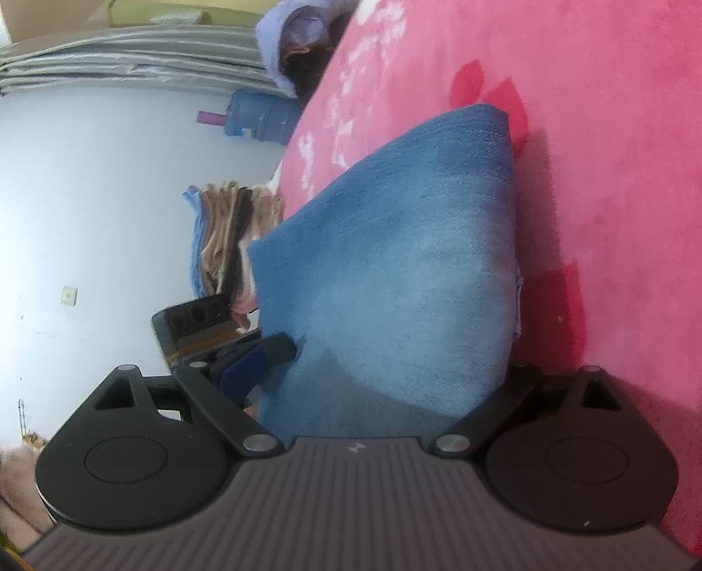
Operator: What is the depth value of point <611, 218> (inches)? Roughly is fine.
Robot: 3in.
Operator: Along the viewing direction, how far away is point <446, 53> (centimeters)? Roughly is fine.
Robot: 16cm.
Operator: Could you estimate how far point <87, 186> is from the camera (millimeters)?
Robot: 1359mm.
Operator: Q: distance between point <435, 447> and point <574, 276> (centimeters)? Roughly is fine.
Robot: 8cm.
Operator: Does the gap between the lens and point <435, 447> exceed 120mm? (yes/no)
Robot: No.
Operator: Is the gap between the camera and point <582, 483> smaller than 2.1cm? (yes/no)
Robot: No.
